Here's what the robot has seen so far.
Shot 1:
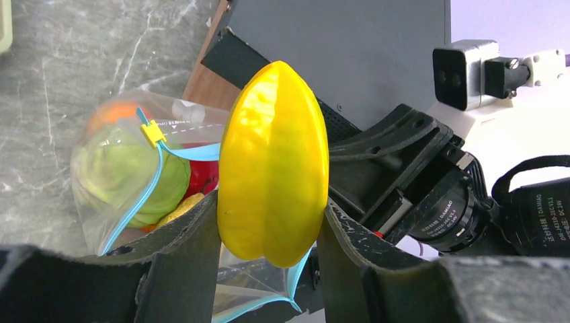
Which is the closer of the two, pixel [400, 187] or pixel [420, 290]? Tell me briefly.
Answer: Pixel [420, 290] sits closer.
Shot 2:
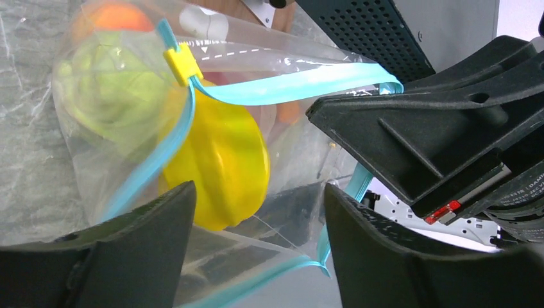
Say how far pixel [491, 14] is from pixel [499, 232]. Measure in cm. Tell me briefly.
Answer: Straight line: 33.1 centimetres.
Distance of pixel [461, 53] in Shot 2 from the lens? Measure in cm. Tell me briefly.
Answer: Somewhere near 20.8 centimetres.
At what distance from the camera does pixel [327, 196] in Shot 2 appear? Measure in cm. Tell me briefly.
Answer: That's 13.8 centimetres.
